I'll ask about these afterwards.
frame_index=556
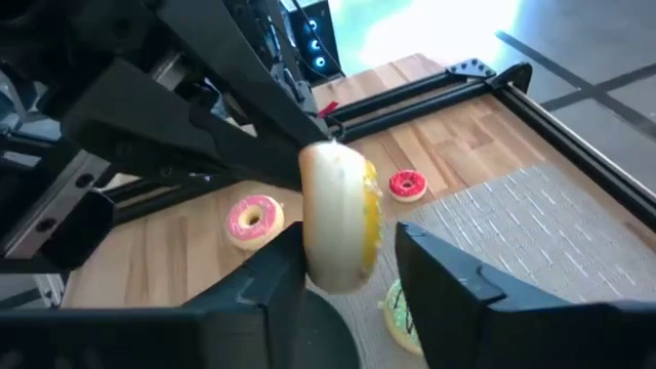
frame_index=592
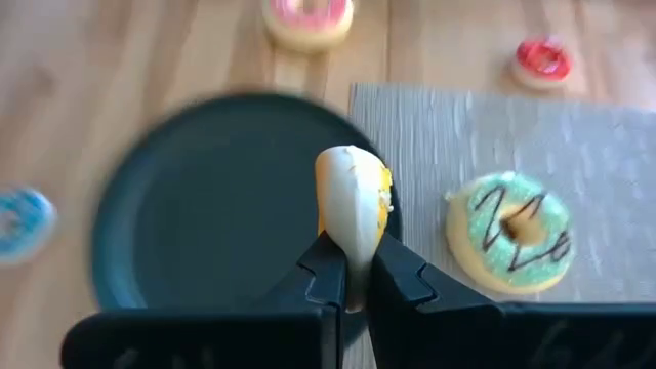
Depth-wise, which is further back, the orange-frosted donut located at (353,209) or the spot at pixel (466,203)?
spot at pixel (466,203)
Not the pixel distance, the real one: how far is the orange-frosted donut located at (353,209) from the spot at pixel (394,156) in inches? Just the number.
7.5
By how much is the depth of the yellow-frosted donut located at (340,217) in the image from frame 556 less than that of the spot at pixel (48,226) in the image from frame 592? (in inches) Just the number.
5.4
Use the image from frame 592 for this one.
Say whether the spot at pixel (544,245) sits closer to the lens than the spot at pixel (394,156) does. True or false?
true
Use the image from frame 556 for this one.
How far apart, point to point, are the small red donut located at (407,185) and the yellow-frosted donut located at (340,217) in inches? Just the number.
15.4
